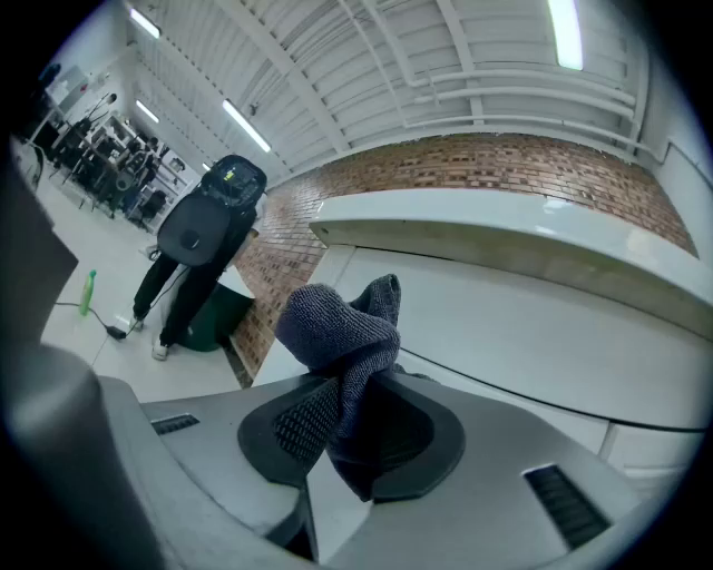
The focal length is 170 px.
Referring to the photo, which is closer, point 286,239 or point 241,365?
point 241,365

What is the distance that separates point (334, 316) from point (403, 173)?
58.29 inches

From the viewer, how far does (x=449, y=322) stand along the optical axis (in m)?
0.141

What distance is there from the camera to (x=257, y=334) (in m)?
1.078

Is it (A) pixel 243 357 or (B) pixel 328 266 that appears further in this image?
(A) pixel 243 357

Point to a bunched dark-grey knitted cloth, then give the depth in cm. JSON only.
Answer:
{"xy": [334, 324], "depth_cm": 8.5}

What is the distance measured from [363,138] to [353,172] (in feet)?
2.959

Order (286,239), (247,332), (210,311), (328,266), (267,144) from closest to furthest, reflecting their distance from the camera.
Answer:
(328,266)
(210,311)
(247,332)
(286,239)
(267,144)

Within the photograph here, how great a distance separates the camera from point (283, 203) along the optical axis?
2439mm

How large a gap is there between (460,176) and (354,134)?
1945mm

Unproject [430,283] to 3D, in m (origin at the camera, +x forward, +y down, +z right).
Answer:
(0.167, -0.001, 0.079)

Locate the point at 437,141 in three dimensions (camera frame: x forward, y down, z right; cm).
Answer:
(123.8, -136.6, 79.0)

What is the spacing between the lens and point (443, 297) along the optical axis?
6.06 inches

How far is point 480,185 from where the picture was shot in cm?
78.3

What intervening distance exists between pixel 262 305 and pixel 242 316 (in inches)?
8.41

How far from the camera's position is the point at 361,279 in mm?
212

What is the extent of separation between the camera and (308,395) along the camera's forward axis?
0.068m

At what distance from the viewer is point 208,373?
0.806 meters
